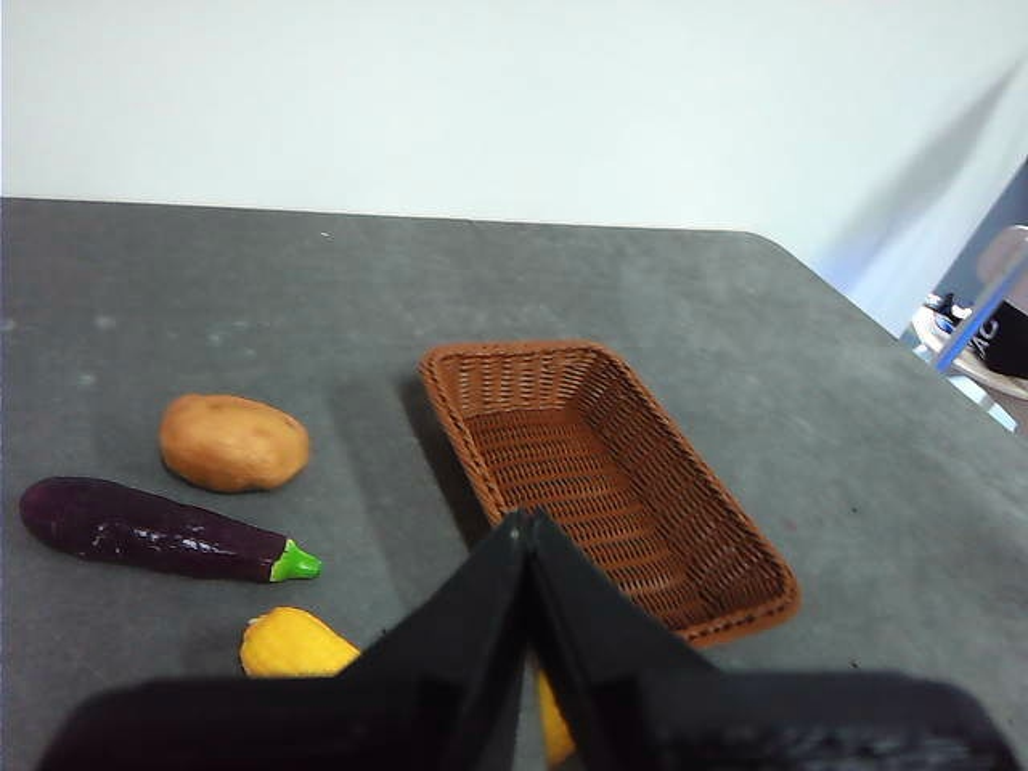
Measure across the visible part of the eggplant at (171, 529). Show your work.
True size ≈ 3.9 cm
Opposite edges: (161, 571), (178, 503)
Apparent size = √((178 − 161)² + (571 − 503)²) = 70 px
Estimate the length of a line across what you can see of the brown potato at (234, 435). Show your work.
True size ≈ 6.1 cm
Opposite edges: (232, 491), (236, 397)
Apparent size = √((236 − 232)² + (491 − 397)²) = 94 px
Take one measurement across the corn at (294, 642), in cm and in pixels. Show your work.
True size ≈ 5.4 cm
Opposite edges: (243, 642), (349, 642)
Apparent size = 349 − 243 = 106 px
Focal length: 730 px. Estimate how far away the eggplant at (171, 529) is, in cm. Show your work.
Depth = focal length × true size ÷ apparent size = 730 × 3.9 ÷ 70 = 40.7 cm
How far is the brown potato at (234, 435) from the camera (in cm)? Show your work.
Depth = focal length × true size ÷ apparent size = 730 × 6.1 ÷ 94 = 47.4 cm
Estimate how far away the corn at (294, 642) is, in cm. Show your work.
Depth = focal length × true size ÷ apparent size = 730 × 5.4 ÷ 106 = 37.2 cm
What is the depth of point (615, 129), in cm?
93.2
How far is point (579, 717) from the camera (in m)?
0.081
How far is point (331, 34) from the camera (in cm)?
69.6
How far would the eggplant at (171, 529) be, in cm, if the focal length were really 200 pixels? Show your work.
Depth = focal length × true size ÷ apparent size = 200 × 3.9 ÷ 70 = 11.1 cm
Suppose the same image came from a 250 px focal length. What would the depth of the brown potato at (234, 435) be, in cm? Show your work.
Depth = focal length × true size ÷ apparent size = 250 × 6.1 ÷ 94 = 16.2 cm
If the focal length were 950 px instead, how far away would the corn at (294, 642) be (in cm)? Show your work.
Depth = focal length × true size ÷ apparent size = 950 × 5.4 ÷ 106 = 48.4 cm
